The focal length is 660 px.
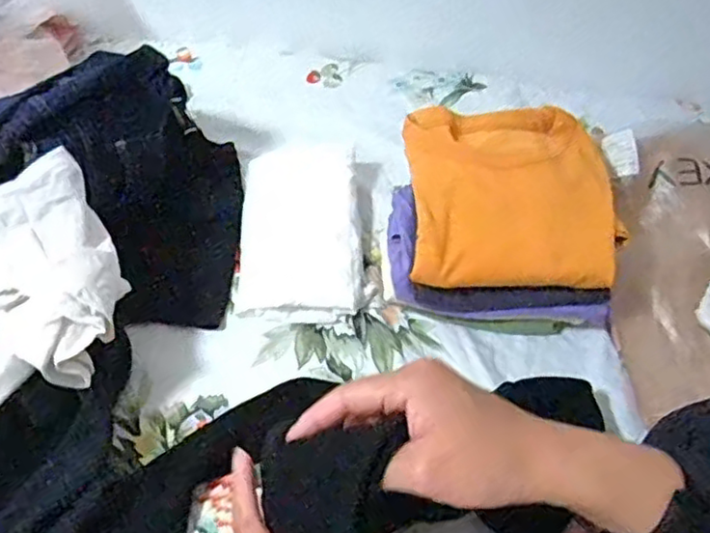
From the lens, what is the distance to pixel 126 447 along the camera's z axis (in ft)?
2.185

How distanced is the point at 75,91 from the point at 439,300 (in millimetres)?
446

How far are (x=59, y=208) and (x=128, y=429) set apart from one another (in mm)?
232

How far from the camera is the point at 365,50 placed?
1.046 meters

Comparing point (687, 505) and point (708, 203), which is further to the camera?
point (708, 203)

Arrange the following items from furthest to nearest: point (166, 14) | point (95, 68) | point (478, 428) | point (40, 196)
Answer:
point (166, 14)
point (95, 68)
point (40, 196)
point (478, 428)

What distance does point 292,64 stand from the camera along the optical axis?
1046 millimetres

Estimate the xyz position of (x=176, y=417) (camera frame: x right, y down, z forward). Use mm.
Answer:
(-185, 156, 685)

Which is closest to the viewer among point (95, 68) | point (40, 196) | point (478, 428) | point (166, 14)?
point (478, 428)

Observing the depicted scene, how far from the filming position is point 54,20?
3.419 feet

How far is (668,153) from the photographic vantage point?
0.802 metres

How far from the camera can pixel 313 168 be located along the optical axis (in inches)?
34.21

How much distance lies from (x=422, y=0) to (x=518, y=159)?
0.372m

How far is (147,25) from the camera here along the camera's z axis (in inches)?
41.49

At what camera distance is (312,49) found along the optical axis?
106.0cm

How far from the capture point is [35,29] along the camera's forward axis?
0.981m

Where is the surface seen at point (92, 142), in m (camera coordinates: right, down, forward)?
(-0.286, -0.135, 0.719)

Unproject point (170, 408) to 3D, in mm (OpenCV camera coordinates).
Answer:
(-192, 148, 690)

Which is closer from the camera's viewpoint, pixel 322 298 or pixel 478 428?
pixel 478 428

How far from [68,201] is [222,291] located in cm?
19.7

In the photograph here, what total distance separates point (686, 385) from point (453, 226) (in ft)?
0.932

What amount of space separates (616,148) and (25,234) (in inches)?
26.30

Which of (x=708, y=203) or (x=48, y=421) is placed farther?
(x=708, y=203)
